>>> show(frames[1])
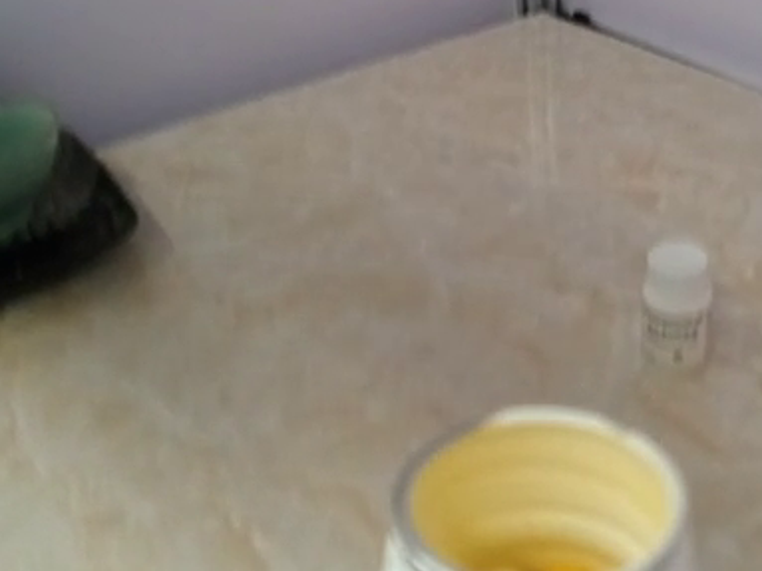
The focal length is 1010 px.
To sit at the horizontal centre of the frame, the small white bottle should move left.
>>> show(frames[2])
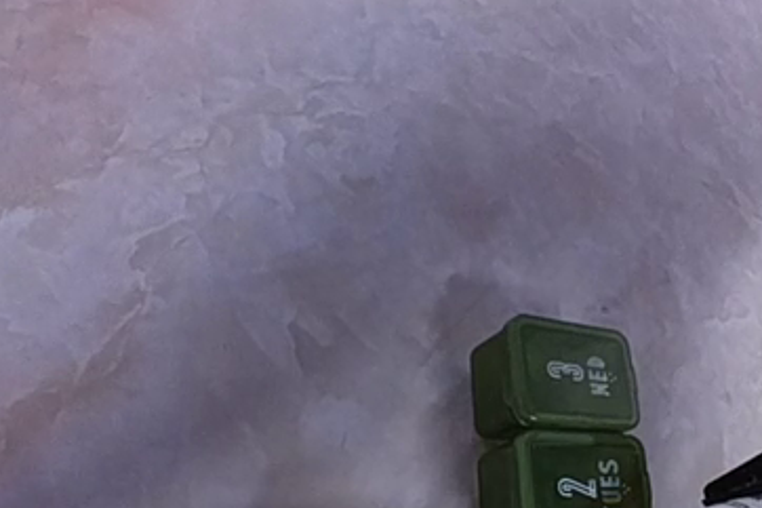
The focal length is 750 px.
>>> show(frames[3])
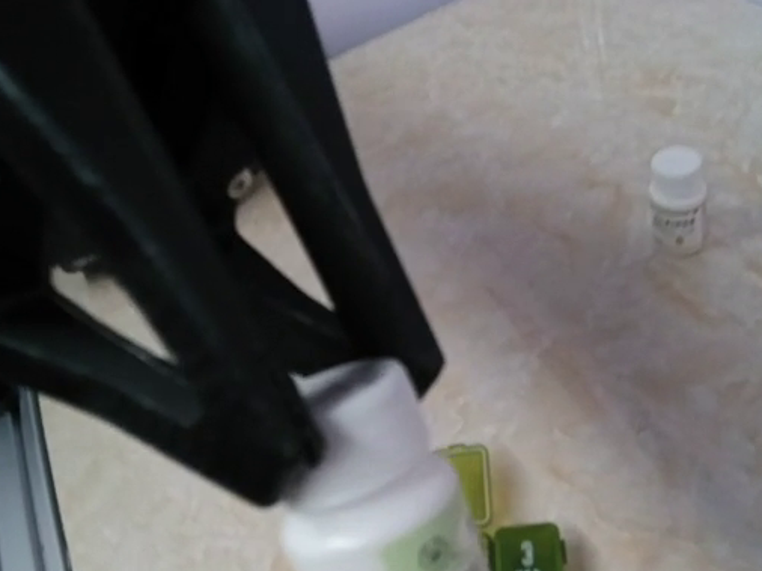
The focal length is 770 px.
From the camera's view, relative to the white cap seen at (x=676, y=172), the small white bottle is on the left.
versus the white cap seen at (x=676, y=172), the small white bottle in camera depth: closer
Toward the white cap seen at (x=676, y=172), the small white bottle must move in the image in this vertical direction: up.
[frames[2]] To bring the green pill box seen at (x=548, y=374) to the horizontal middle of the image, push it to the left.
